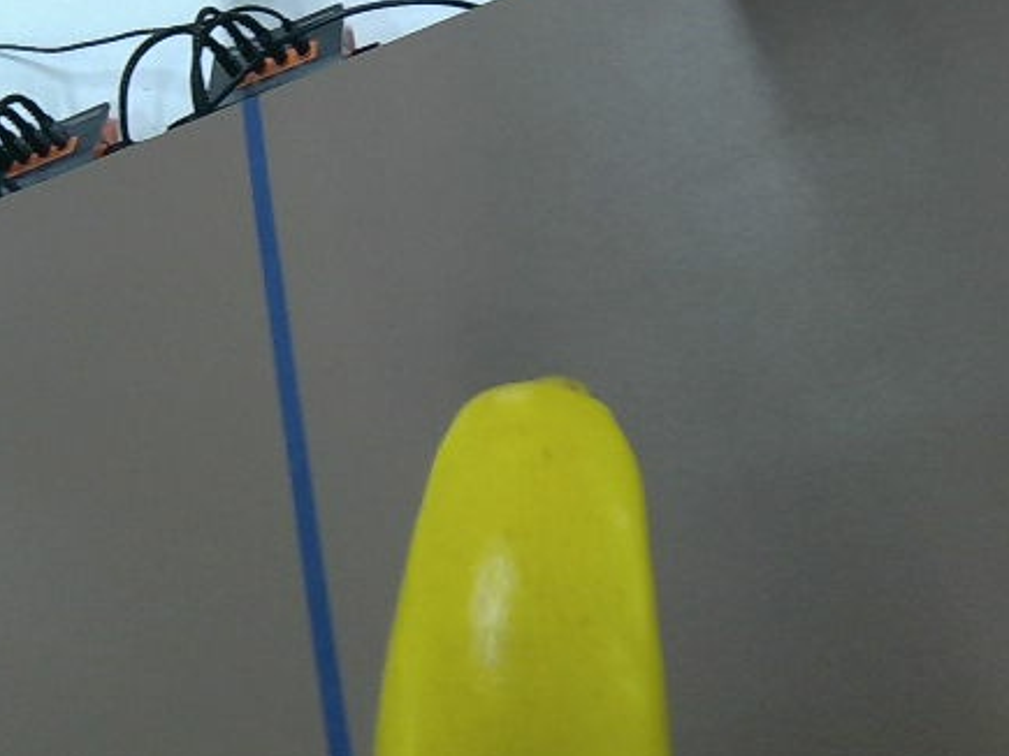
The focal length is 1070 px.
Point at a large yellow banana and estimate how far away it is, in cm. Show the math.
Pixel: (569, 622)
Endpoints: (400, 601), (652, 601)
Span in pixels = 652 - 400 = 252 px
True span ≈ 3.5 cm
Depth = focal length * true span / span in pixels = 1070 * 3.5 / 252 = 14.9 cm
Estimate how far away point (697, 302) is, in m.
0.421
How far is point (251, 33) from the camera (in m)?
0.650
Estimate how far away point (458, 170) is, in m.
0.482
